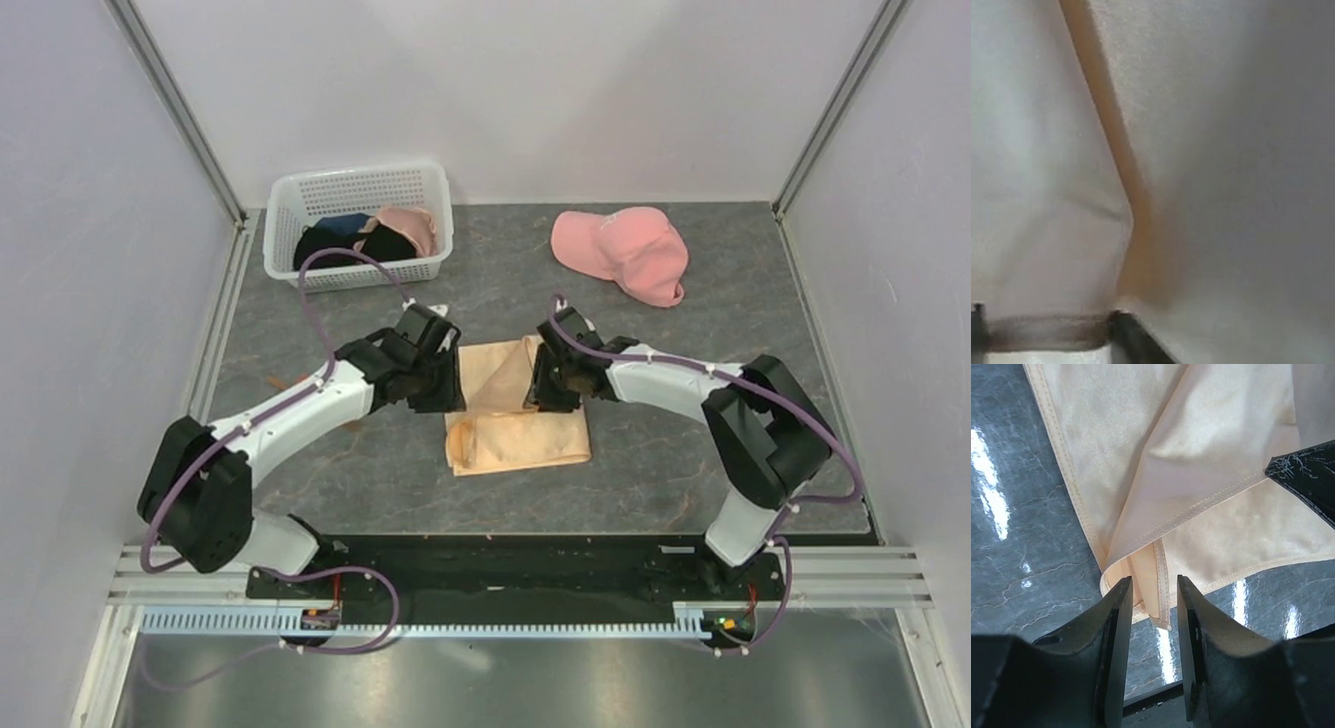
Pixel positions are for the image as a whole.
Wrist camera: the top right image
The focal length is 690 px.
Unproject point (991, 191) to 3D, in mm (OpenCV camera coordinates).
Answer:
(-38, 2, 159)

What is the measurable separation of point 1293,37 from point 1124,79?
0.107 feet

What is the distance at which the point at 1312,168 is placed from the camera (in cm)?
13.5

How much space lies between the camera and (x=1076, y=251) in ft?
0.512

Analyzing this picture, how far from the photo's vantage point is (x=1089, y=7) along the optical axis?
5.28 inches

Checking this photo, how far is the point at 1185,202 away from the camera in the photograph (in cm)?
14.5

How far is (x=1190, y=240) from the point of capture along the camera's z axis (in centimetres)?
14.8

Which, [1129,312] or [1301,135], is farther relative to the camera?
[1129,312]

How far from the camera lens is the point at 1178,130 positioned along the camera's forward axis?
0.139 m

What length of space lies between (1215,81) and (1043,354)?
8.4 cm

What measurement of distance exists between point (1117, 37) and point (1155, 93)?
13 millimetres

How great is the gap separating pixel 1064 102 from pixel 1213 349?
0.066 m

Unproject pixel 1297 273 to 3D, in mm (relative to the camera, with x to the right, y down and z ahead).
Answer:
(29, 19, 146)

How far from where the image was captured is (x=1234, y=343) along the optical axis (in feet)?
0.515

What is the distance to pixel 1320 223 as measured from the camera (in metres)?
0.139
